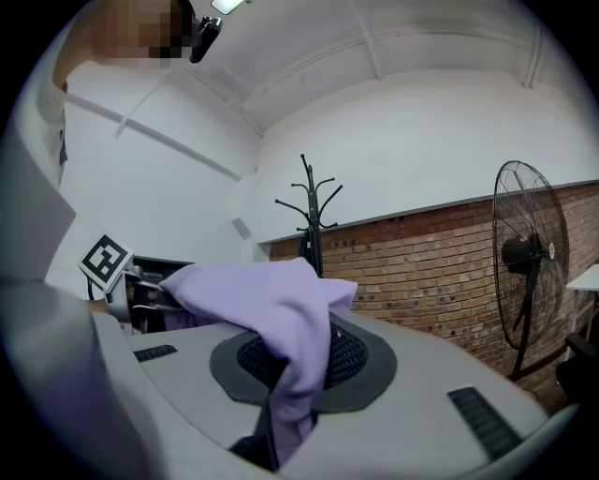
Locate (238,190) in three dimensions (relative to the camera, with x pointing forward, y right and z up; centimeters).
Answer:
(137.0, -70.4, 49.7)

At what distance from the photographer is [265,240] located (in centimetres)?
128.8

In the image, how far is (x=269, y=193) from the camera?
138.8 cm

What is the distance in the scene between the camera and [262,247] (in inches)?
54.77

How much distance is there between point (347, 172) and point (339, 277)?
2.596 feet

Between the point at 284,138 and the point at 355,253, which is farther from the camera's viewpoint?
the point at 284,138

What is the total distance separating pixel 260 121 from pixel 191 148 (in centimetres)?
115.8

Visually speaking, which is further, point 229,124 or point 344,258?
point 229,124

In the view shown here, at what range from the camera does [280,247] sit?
137.3 cm

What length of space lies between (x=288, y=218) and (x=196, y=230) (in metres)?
0.779

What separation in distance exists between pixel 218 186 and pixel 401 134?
5.375ft

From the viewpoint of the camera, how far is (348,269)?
99.4cm

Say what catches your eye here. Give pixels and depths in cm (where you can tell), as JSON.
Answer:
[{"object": "coat rack", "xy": [312, 211], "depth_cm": 72.7}, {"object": "fabric", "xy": [282, 329]}]

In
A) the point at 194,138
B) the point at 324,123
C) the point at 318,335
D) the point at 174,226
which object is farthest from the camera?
the point at 324,123

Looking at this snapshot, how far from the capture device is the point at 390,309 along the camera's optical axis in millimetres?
784

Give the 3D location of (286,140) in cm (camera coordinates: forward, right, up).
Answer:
(144.8, -21.1, 113.7)

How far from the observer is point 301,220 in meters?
1.120

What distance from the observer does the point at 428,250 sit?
0.738 metres
